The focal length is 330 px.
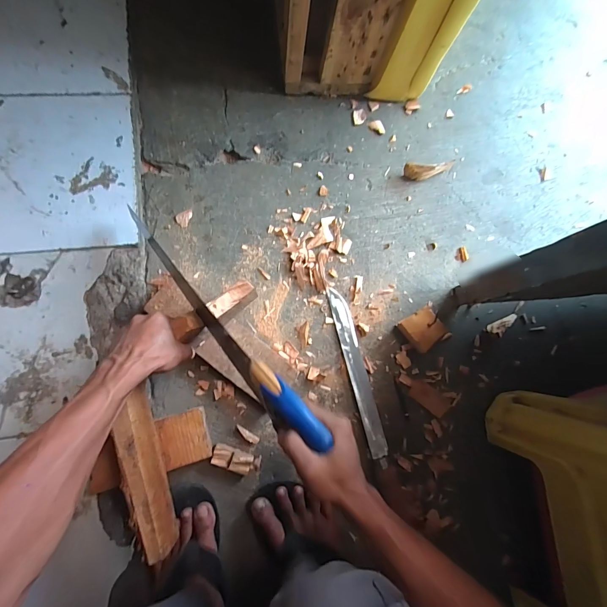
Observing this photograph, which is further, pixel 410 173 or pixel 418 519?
pixel 410 173

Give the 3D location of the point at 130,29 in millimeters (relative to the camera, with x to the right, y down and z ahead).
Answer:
(-331, -524, 640)

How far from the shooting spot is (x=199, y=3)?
2.091 feet

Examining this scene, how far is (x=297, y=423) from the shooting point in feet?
1.203

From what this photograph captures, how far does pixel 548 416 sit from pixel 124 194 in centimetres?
79.7

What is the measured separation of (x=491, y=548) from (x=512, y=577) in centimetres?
4.4

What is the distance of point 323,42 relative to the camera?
57.0 centimetres

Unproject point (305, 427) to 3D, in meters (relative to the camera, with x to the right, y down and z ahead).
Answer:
(0.003, 0.135, 0.363)

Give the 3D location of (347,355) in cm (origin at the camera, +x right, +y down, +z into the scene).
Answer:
(7.9, 9.2, 59.6)

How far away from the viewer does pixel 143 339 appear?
1.401 feet

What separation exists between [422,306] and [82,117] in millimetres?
708

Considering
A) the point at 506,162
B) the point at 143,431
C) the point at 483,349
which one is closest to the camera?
the point at 143,431

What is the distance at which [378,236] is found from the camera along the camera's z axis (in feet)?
2.104

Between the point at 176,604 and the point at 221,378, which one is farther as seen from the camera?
the point at 221,378

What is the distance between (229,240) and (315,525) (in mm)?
497

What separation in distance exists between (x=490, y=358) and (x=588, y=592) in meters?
0.332

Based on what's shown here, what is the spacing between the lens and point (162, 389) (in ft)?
1.860

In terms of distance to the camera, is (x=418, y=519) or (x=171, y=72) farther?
(x=171, y=72)

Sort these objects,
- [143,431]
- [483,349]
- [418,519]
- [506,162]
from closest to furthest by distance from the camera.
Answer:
1. [143,431]
2. [418,519]
3. [483,349]
4. [506,162]

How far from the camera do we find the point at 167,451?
20.55 inches

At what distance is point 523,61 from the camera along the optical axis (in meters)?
0.732

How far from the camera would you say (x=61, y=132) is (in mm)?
597

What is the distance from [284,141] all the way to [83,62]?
393 millimetres
